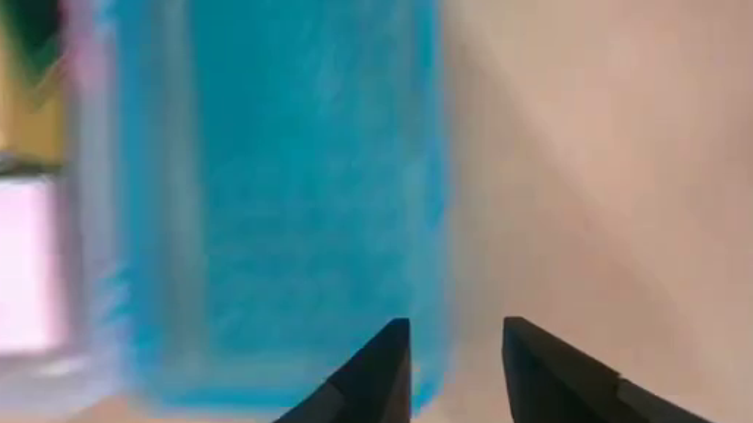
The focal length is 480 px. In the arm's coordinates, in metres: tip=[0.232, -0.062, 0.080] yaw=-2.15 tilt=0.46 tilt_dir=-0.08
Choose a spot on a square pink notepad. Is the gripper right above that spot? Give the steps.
Square pink notepad: pixel (8, 311)
Where the gripper would land: (493, 315)
Offset right in the image: about -0.219 m
Offset up in the image: about 0.000 m
Image right, in the arm's axes = (cos(yaw), sin(yaw)) = (cos(-2.15), sin(-2.15)) = (-0.547, -0.837)
Image up, in the arm's axes = (-sin(yaw), cos(yaw)) = (0.837, -0.547)
Move = offset right * image right + offset up * image up = -0.219 * (-0.547, -0.837) + 0.000 * (0.837, -0.547) = (0.120, 0.183) m
New position = tip + move = (0.232, -0.062) + (0.120, 0.183) = (0.352, 0.121) m
Distance to move = sqrt(0.120^2 + 0.183^2) = 0.219 m
Lined up (within 0.02 m)? 0.219 >= 0.02, so no
